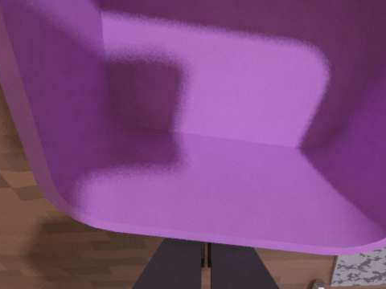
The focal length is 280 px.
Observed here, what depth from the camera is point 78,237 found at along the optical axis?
0.200 metres

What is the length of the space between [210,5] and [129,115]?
0.185 ft

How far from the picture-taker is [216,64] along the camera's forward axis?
0.345 feet

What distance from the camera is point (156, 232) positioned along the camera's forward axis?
0.089 m

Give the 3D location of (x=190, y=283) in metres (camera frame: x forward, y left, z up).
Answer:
(0.082, 0.001, -0.041)

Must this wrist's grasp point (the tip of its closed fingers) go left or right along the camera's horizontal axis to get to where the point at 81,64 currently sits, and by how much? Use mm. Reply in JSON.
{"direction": "left", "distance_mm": 40}

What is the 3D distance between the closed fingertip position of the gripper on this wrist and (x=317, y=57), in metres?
0.072

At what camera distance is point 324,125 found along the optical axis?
0.120 meters

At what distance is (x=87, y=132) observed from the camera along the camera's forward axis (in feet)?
0.318

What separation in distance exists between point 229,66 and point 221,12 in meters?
0.020

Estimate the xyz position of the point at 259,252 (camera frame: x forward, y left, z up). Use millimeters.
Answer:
(199, -48, -79)

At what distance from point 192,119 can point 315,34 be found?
0.189 ft

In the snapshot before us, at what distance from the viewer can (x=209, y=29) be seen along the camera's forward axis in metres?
0.097

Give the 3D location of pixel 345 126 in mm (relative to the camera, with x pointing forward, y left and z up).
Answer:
(118, -66, 8)

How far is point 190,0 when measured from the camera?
0.092m

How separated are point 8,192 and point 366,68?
19.9 centimetres

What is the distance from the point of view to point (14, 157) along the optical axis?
0.152 m

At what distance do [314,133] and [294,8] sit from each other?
0.182 ft

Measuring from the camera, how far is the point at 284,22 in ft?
0.308

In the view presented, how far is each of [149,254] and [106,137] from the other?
133mm
